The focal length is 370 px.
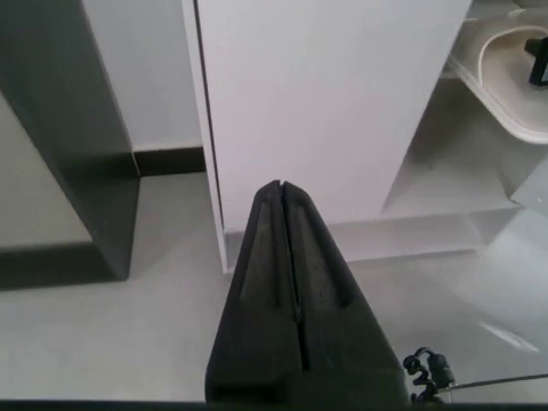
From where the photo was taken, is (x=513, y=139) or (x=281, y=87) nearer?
(x=281, y=87)

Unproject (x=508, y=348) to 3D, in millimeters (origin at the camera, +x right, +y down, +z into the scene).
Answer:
(387, 237, 632)

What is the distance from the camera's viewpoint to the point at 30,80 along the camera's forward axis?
0.378 m

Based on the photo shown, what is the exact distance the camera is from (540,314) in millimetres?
670

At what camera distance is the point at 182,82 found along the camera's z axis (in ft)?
2.140

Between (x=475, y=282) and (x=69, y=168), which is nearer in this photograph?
(x=69, y=168)

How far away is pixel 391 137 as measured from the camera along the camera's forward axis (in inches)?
18.29

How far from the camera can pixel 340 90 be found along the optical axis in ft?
1.313

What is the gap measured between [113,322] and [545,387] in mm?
701

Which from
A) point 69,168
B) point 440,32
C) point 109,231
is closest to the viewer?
point 440,32

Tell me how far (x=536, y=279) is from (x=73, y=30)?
86.8cm

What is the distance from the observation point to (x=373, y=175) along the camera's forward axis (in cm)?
51.7

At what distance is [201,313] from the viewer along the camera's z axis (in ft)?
2.050

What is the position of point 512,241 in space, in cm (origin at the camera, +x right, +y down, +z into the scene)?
(46.0, 7.0, 74.6)

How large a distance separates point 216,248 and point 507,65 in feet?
1.715

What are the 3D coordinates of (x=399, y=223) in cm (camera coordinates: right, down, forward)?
(23.1, 3.3, 70.7)

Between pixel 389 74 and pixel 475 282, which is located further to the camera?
pixel 475 282

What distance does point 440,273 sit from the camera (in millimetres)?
699

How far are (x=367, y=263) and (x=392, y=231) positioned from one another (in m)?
0.075

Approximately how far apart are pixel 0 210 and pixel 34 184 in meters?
0.077

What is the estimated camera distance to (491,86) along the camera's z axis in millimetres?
455

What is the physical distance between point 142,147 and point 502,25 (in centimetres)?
62.2

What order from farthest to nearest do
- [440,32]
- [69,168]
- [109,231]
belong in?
1. [109,231]
2. [69,168]
3. [440,32]
